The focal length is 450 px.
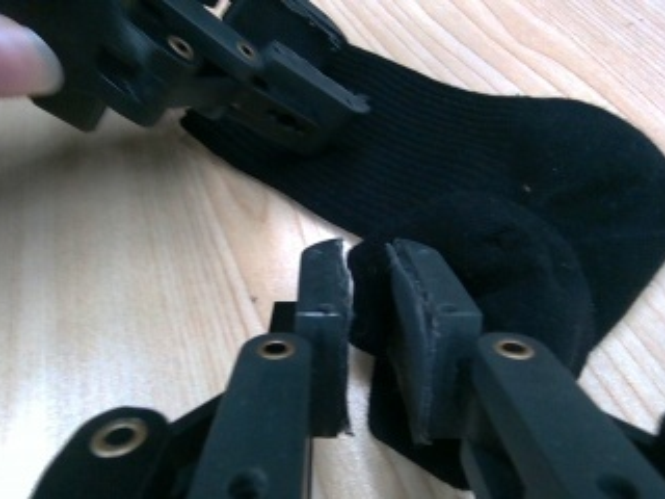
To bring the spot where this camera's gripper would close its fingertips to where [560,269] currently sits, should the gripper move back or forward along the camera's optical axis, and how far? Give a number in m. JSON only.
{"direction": "back", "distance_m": 0.022}

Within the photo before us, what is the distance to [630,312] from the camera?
115 mm

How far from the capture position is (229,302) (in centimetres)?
13.0

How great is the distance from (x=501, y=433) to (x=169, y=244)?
11.5cm

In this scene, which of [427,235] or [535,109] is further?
[535,109]

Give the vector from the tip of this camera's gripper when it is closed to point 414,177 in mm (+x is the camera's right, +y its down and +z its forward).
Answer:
(18, -29, 28)

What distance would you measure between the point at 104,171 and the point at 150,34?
0.073 meters

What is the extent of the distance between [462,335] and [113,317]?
0.102m

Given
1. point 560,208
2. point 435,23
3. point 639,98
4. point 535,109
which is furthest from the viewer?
point 435,23

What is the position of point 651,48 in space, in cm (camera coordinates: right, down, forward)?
(12.2, -7.7, 17.2)

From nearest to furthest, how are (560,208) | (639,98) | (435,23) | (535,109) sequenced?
1. (560,208)
2. (535,109)
3. (639,98)
4. (435,23)

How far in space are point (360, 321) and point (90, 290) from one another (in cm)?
8.9

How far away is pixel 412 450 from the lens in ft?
0.283

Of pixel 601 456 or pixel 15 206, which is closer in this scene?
pixel 601 456

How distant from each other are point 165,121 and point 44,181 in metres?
0.049

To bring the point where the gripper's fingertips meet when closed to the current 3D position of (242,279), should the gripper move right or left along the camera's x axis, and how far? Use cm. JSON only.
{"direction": "left", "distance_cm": 3.4}

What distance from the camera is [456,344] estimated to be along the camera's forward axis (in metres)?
0.074

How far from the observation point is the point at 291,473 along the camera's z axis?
1.88 inches

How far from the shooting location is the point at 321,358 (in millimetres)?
76

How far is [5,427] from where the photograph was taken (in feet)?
0.378

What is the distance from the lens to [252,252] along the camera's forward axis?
0.138 meters

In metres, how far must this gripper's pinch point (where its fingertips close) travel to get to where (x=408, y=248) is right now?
0.020

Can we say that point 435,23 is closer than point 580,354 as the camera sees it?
No

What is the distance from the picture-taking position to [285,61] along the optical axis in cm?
12.9

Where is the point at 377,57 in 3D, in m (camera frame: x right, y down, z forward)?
(0.017, -0.072, 0.169)

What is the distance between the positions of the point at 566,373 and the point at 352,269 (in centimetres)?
4.8

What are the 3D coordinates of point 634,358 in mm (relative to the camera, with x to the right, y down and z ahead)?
(75, 27, 112)
